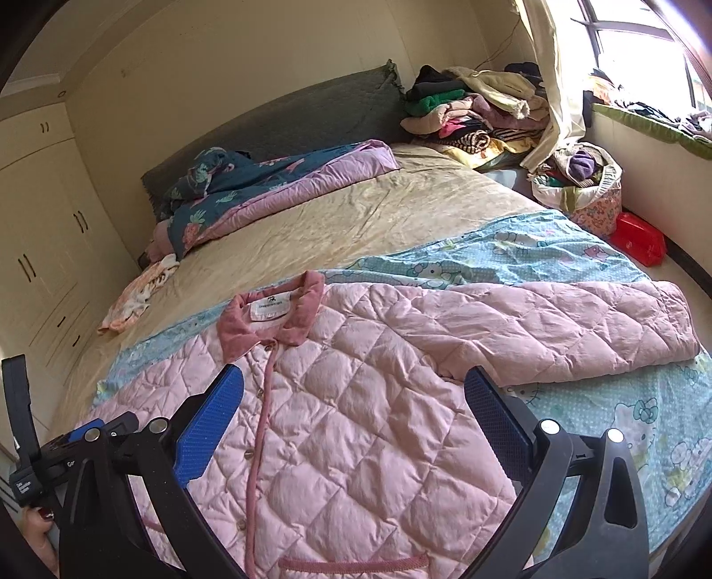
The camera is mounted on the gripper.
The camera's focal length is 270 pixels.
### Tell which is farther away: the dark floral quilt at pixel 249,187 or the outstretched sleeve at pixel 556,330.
I'd go with the dark floral quilt.

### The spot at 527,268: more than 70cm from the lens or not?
no

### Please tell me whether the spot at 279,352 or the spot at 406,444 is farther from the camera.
My answer is the spot at 279,352.

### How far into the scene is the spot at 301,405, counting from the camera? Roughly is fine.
The depth is 33cm.

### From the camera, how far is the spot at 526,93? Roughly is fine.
It's roughly 106cm from the lens.

